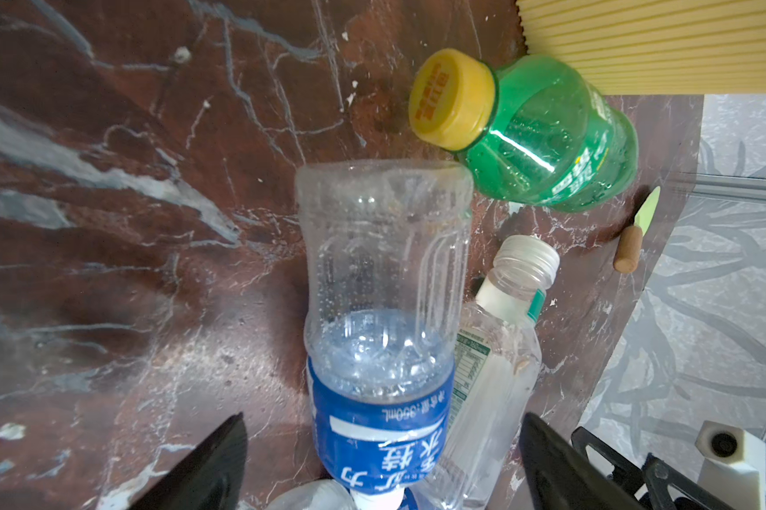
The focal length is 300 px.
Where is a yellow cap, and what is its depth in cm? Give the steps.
Pixel: (452, 96)
Edges: (413, 84), (490, 115)
Span in pixels = √((490 - 413)² + (115 - 84)²) = 83 px
Physical span ≈ 3.1 cm
Distance = focal length · physical span / span in pixels = 300 · 3.1 / 83 = 11.2 cm
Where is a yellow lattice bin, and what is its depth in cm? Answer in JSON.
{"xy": [640, 45], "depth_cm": 13.8}
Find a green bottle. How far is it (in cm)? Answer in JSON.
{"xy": [546, 146], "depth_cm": 12.6}
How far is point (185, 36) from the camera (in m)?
0.09
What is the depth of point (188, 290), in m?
0.11
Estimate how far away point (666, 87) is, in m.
0.15
